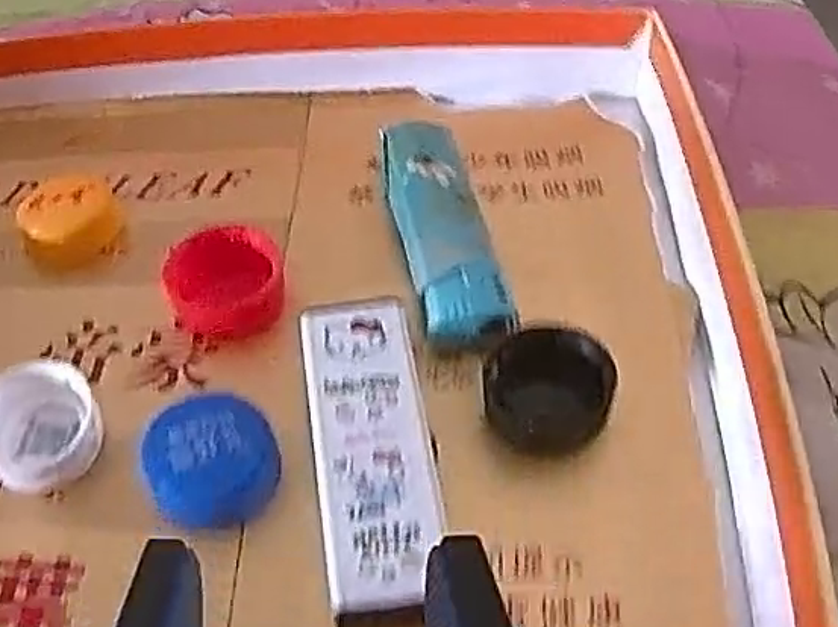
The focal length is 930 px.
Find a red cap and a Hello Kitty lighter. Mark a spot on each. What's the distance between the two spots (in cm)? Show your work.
Red cap: at (225, 274), depth ≈ 24.2 cm
Hello Kitty lighter: at (461, 288), depth ≈ 22.1 cm
Gap across the image ≈ 5.9 cm
Depth gap = 24.2 − 22.1 = 2.1 cm
Distance = √(gap across the image² + depth gap²) = √(5.9² + 2.1²) = 6.3 cm
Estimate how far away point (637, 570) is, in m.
0.181
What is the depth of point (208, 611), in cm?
18.6
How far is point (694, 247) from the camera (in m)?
0.226
